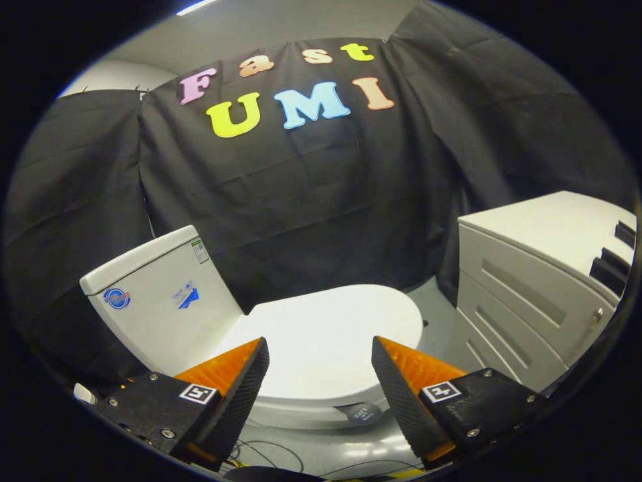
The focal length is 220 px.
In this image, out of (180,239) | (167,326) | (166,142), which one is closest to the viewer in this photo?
(167,326)

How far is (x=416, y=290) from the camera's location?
126.8 centimetres

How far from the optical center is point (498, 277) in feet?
1.06

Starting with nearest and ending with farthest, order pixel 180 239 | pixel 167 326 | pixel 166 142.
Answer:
pixel 167 326 → pixel 180 239 → pixel 166 142

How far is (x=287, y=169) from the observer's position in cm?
110.3

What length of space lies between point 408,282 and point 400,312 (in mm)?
1029

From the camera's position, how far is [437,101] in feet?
2.64

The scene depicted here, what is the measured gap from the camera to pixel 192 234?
535mm

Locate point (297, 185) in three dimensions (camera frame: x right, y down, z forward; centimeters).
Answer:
(-12.5, -34.6, 112.6)

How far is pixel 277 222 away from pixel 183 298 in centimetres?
81.7

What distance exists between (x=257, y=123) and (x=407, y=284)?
1489mm

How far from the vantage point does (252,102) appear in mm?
994

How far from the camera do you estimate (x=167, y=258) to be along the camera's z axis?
414 millimetres

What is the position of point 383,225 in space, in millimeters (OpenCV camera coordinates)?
(355, -99, 1192)

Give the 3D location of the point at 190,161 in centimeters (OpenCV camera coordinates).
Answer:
(-78.9, -55.4, 104.4)

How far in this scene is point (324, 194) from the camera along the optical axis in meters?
1.14

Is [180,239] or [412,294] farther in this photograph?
[412,294]

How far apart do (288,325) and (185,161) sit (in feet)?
4.04

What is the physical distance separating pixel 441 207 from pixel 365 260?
1.955 feet

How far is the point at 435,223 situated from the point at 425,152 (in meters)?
0.50

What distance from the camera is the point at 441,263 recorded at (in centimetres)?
127.0

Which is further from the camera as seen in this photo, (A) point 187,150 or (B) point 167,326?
(A) point 187,150

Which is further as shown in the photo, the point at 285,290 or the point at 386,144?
the point at 285,290
